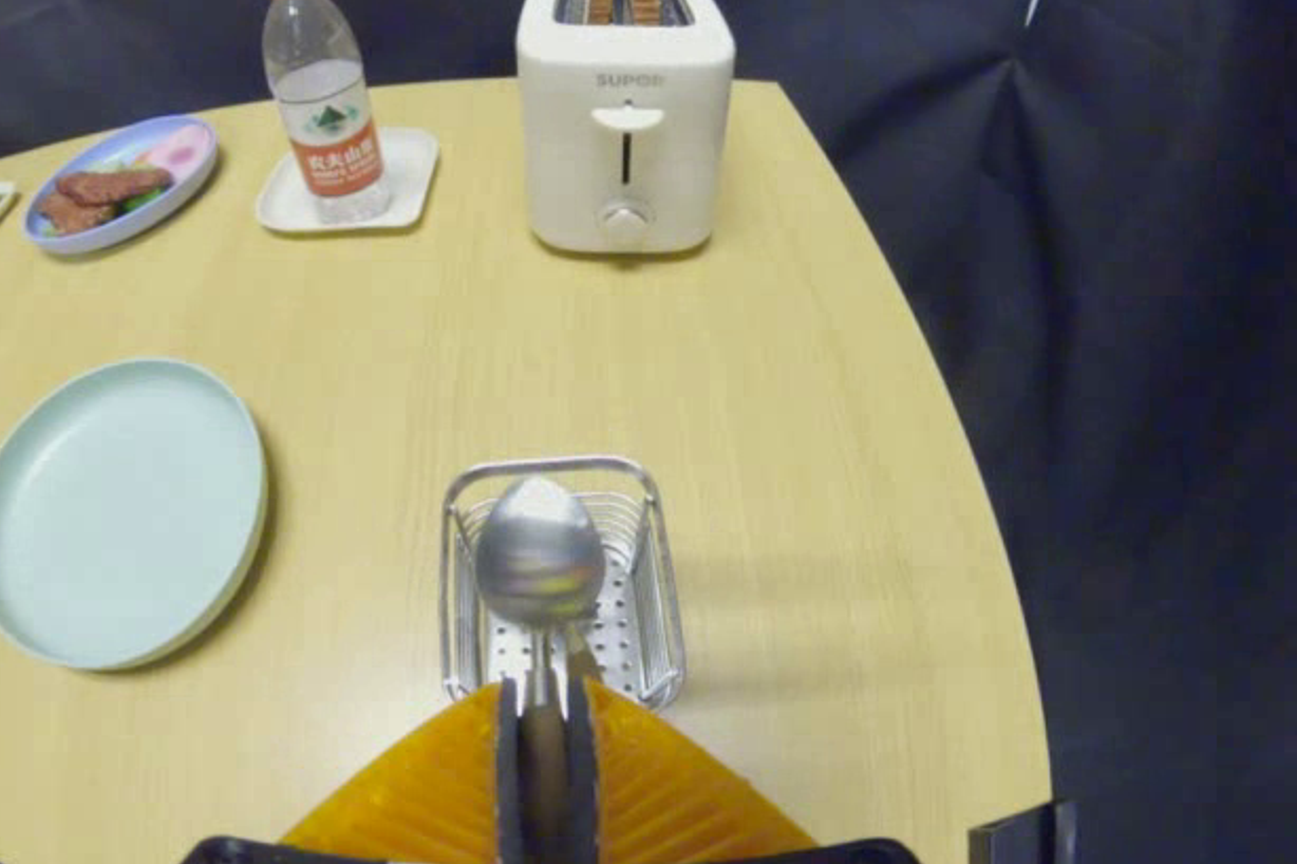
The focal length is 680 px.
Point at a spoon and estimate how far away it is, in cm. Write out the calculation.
Position in the image: (543, 550)
Edges: (477, 533), (606, 575)
Apparent span = √((606 - 477)² + (575 - 533)²) = 136 px
Actual span ≈ 3.7 cm
Distance = focal length × actual span / apparent span = 680 × 3.7 / 136 = 18.5 cm
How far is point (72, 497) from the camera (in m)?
0.327
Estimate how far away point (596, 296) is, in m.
0.428
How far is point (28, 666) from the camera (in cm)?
26.1
